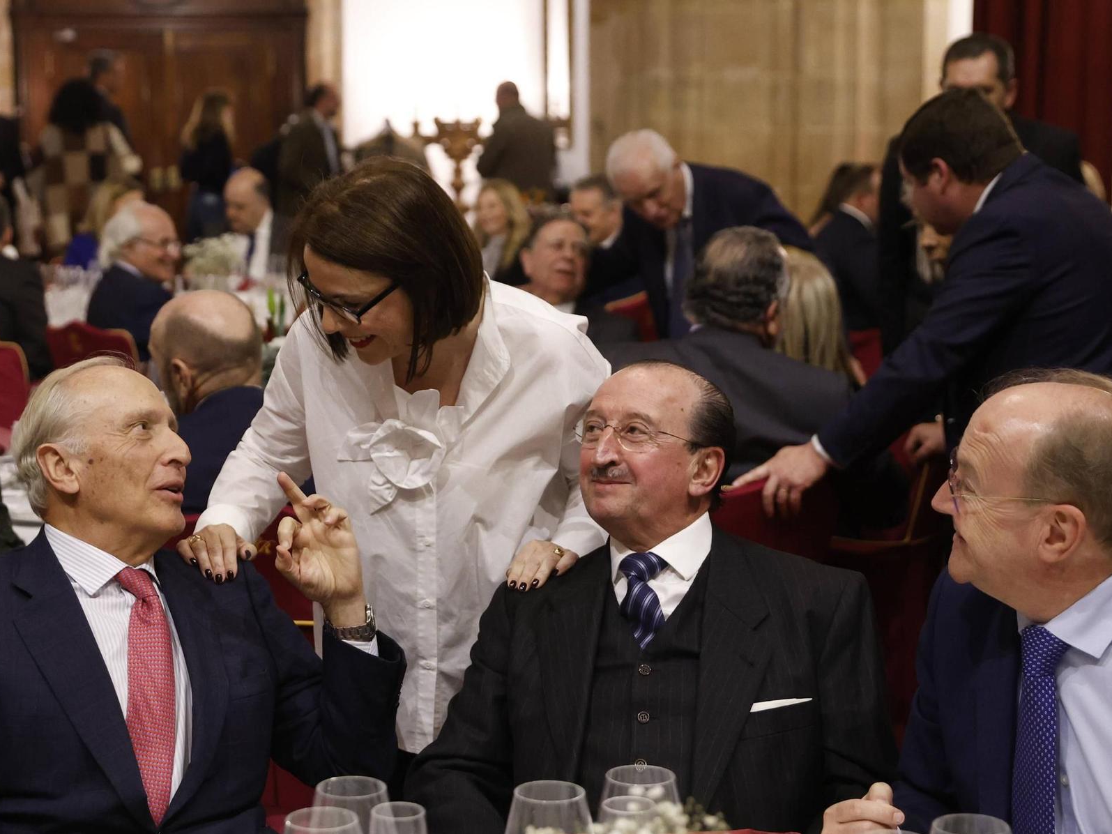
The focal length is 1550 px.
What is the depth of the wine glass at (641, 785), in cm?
158.4
